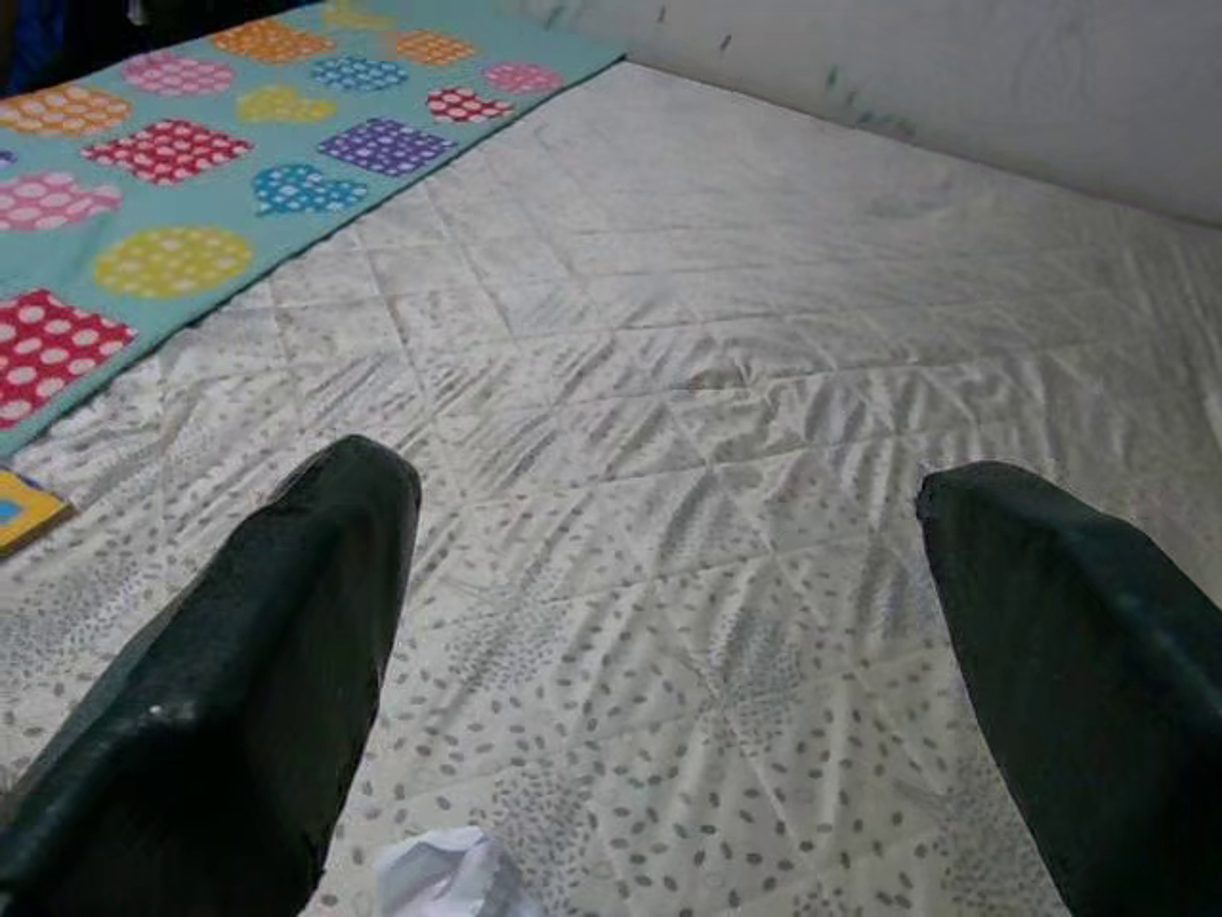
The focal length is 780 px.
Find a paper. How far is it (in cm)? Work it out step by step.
Pixel: (443, 877)
Edge pixels: (377, 871), (518, 871)
Span in pixels = 518 - 377 = 141 px
Real span ~ 6.7 cm
Depth = focal length * real span / span in pixels = 780 * 6.7 / 141 = 37.1 cm
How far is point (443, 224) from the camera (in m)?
0.871
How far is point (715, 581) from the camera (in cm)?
54.8
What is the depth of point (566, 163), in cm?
103.4
